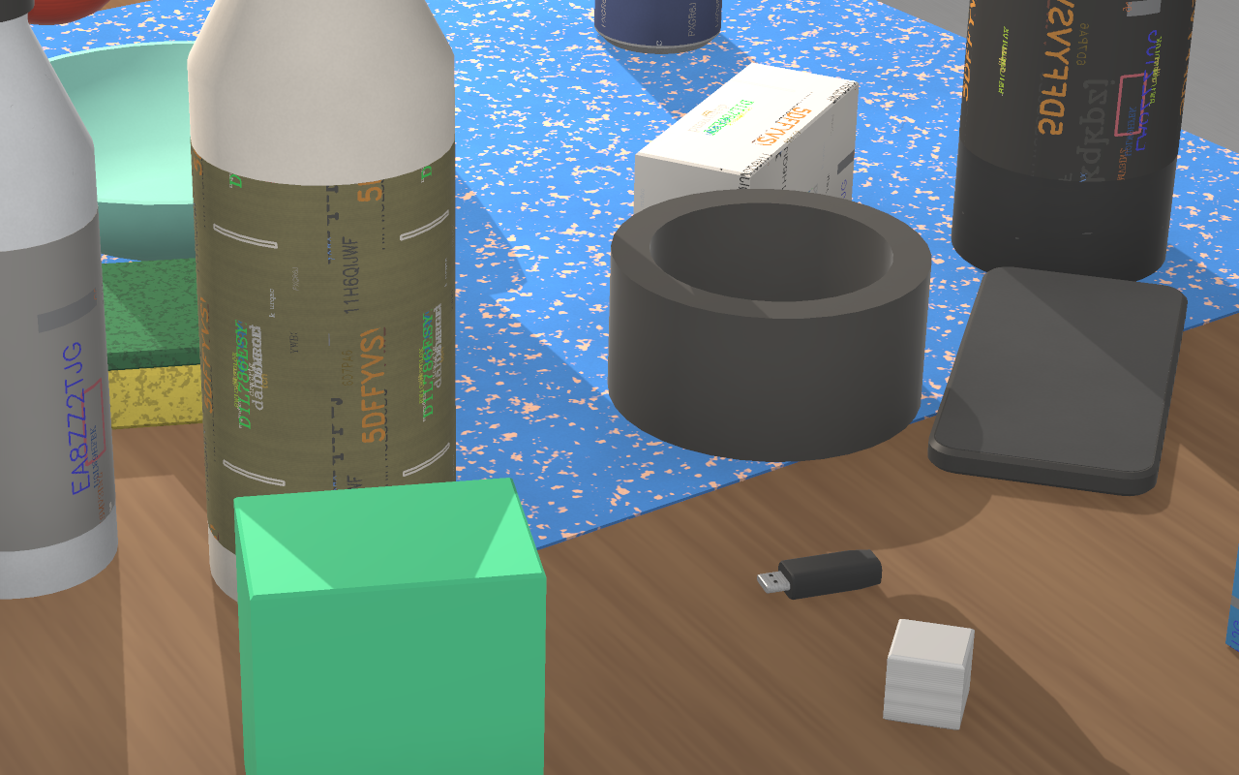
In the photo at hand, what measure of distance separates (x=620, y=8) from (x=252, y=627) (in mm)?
582

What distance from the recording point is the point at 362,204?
0.748m

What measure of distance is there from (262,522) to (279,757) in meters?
0.055

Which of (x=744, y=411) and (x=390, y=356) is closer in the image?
(x=390, y=356)

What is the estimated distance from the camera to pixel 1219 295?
1.007 m

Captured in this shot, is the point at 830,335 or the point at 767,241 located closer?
the point at 830,335

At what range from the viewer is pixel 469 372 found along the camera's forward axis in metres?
0.940

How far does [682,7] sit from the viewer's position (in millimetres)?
1198

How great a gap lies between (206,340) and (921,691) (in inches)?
8.29

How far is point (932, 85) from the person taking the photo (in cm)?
118.4

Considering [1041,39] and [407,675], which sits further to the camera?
[1041,39]

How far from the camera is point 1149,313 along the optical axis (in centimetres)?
97.3

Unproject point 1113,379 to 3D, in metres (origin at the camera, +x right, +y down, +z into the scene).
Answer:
(0.156, -0.003, 0.928)

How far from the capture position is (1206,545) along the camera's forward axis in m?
0.852

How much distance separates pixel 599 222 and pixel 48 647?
32.8cm

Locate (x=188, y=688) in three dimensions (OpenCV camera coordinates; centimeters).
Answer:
(-11.3, 7.9, 77.1)

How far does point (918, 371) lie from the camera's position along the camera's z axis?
0.911 meters
